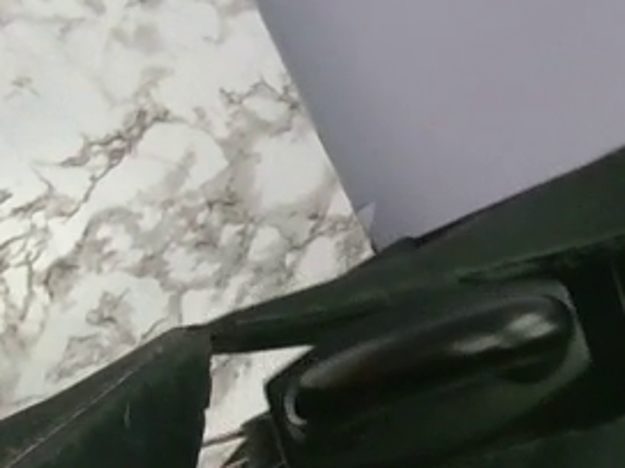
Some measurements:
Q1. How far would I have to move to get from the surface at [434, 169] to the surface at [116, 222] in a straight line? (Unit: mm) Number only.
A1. 308

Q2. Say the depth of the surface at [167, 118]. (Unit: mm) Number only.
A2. 622

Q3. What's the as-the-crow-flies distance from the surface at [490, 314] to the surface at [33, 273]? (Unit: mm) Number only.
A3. 405

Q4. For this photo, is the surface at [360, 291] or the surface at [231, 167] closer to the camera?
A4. surface at [360, 291]

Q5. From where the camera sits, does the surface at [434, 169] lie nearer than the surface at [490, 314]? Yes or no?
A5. No.

